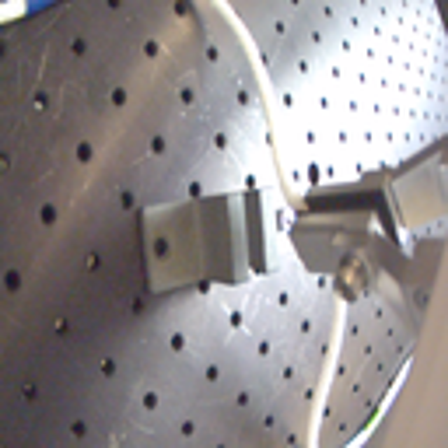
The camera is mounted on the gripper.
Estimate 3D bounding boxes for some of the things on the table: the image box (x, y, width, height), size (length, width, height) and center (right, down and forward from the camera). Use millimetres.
1. metal bracket: [140, 189, 136, 105], [51, 29, 29], [-7, 6, 161] mm

